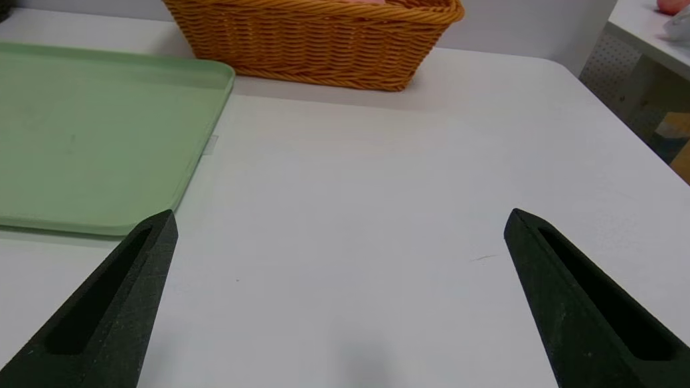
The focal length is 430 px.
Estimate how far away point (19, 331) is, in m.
0.210
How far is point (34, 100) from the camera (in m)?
0.377
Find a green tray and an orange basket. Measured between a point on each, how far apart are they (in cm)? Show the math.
Green tray: pixel (37, 137), depth ~ 33.4 cm
Orange basket: pixel (323, 42), depth ~ 41.1 cm
Gap across the image ~ 25.2 cm
Depth gap = 41.1 - 33.4 = 7.7 cm
Distance = sqrt(gap across the image**2 + depth gap**2) = sqrt(25.2**2 + 7.7**2) = 26.4 cm
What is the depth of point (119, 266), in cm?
9.4
